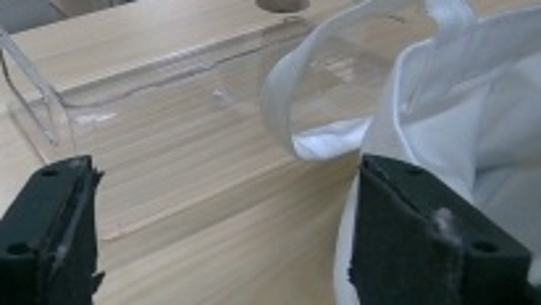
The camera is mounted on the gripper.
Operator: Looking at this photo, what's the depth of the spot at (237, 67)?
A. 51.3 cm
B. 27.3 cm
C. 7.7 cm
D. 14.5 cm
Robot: B
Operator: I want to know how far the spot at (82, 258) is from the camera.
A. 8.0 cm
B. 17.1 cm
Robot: A
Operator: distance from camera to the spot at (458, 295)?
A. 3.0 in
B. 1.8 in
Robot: A
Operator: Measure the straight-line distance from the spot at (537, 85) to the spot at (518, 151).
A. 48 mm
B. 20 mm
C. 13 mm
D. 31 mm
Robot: D
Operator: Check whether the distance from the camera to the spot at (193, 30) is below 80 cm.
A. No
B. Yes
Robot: B
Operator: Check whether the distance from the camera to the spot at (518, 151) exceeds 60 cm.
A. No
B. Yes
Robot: A
